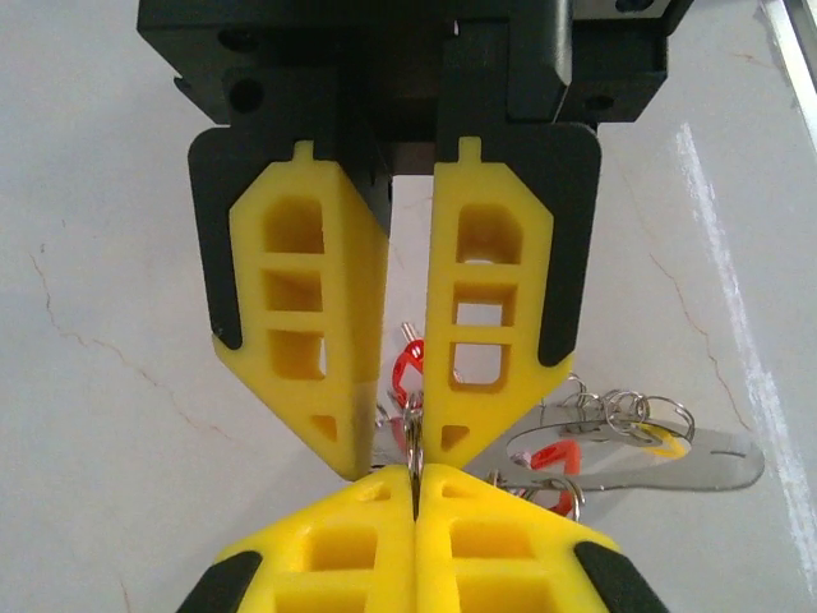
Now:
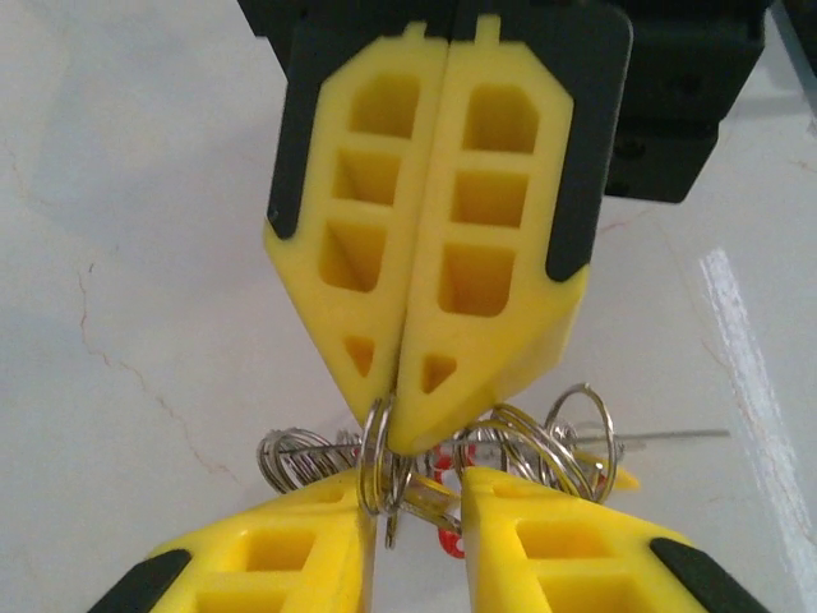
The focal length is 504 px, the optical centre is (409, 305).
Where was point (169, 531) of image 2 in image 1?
[175, 490]
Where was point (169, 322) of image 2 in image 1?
[134, 295]
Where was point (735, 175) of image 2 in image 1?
[681, 77]
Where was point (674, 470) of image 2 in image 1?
[628, 380]
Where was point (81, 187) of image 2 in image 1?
[9, 160]
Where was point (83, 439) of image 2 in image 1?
[76, 418]
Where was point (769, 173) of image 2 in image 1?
[714, 70]
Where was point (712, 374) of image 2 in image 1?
[661, 286]
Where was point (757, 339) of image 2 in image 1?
[702, 247]
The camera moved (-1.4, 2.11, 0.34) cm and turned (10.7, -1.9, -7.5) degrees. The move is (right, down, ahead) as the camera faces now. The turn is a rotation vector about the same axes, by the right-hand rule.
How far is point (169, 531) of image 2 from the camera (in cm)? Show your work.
Match in image 1: (175, 490)
Lens distortion: small
With the camera's turn undone = (175, 490) rotated by (-10.7, 1.9, 7.5) degrees = (146, 567)
Disparity in y = 567 - 531 = 36 px
Pixels from centre = 567 - 305 = 262 px
Depth = (focal length * move down - pixels from centre * move ahead) / disparity = (504 * 2.11 - 262 * 0.34) / 36 = (1063.44 - 89.08) / 36 = 974.36 / 36 = 27.1 cm
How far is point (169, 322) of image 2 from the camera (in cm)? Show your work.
Match in image 1: (134, 295)
Lens distortion: small
With the camera's turn undone = (134, 295) rotated by (-10.7, 1.9, 7.5) degrees = (151, 354)
Disparity in y = 354 - 322 = 32 px
Pixels from centre = 354 - 305 = 49 px
Depth = (focal length * move down - pixels from centre * move ahead) / disparity = (504 * 2.11 - 49 * 0.34) / 32 = (1063.44 - 16.66) / 32 = 1046.78 / 32 = 32.7 cm
